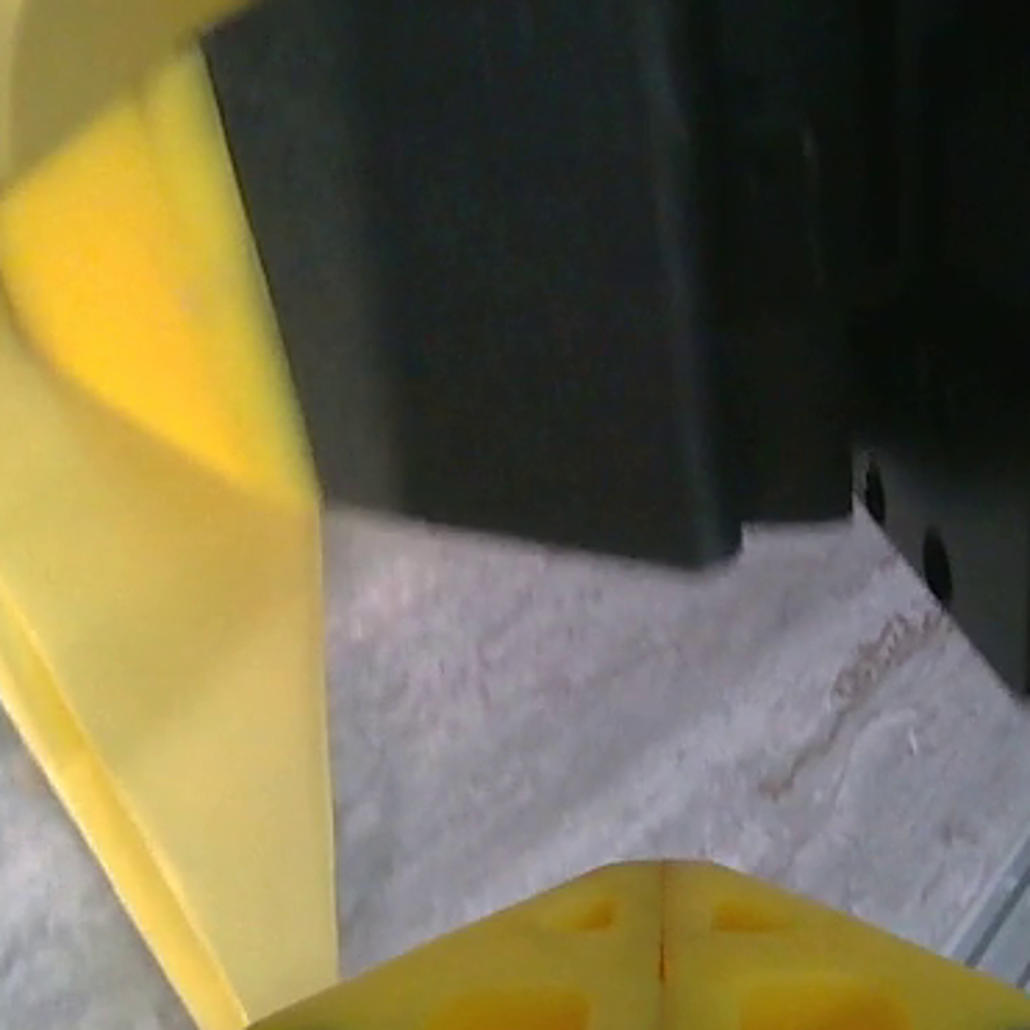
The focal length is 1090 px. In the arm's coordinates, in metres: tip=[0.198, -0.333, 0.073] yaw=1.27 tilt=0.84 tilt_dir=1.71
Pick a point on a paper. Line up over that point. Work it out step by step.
Paper: pixel (156, 651)
Going straight down, the gripper lands at: (310, 751)
Error right in the picture ≈ -0.019 m
Error up in the picture ≈ 0.016 m
Picture right, in the arm's axes = (cos(yaw), sin(yaw)) = (cos(1.27), sin(1.27)) = (0.296, 0.955)
Picture up, in the arm's axes = (-sin(yaw), cos(yaw)) = (-0.955, 0.296)
Move = error right * picture right + error up * picture up = -0.019 * (0.296, 0.955) + 0.016 * (-0.955, 0.296) = (-0.021, -0.013) m
Target = tip + move = (0.198, -0.333) + (-0.021, -0.013) = (0.177, -0.346) m
Distance to move = sqrt((-0.021)^2 + (-0.013)^2) = 0.025 m
Lined up before the move (within 0.02 m)? 0.025 >= 0.02, so no
